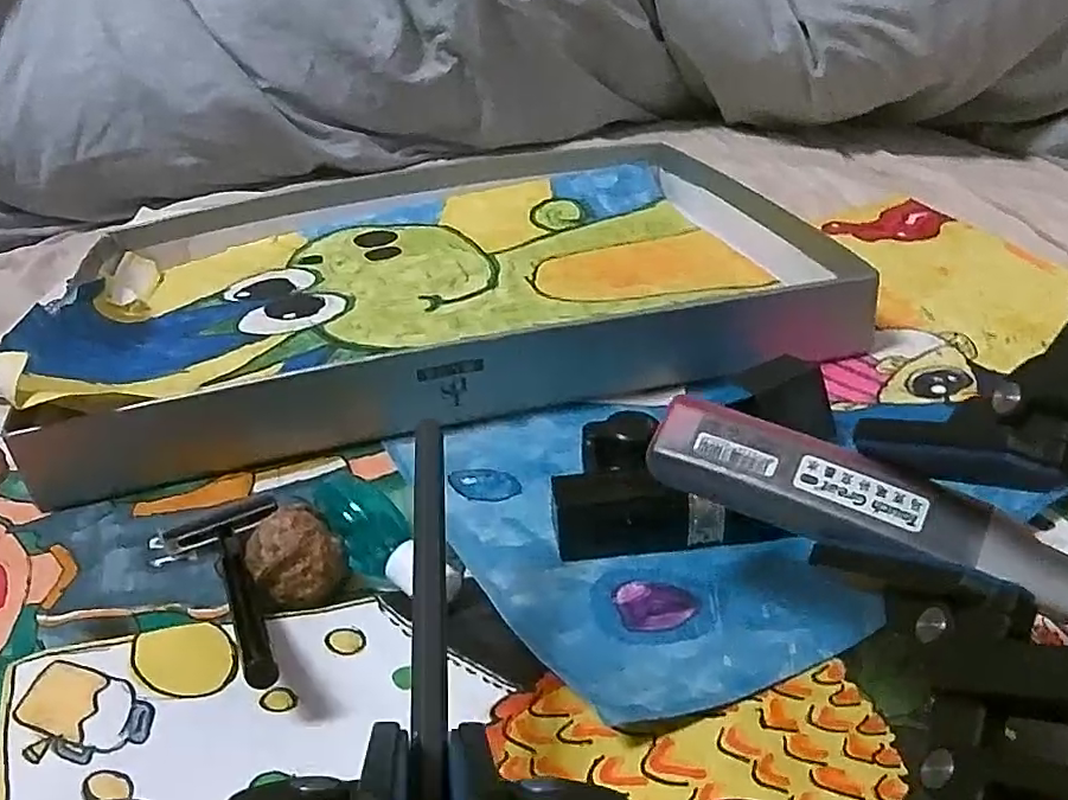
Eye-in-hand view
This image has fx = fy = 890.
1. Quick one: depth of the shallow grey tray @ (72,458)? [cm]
Around 31 centimetres
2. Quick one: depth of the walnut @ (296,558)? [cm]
Around 25 centimetres
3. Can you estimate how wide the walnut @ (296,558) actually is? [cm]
Around 3 centimetres
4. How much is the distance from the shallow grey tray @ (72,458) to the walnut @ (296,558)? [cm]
Around 12 centimetres
